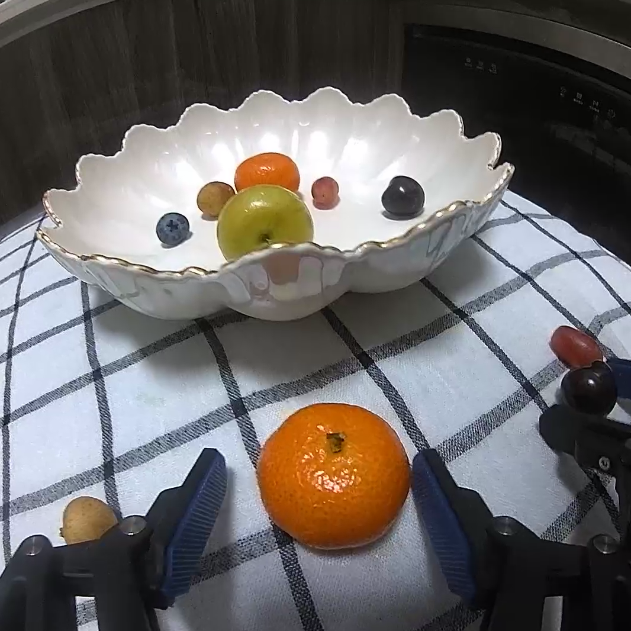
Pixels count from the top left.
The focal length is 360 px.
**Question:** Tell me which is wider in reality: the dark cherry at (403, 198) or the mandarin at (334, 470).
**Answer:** The mandarin.

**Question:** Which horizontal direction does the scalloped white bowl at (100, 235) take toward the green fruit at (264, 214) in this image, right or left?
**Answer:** Right.

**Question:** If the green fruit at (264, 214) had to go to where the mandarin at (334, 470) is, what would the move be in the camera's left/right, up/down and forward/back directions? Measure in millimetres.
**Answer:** Right by 28 mm; down by 96 mm; back by 62 mm.

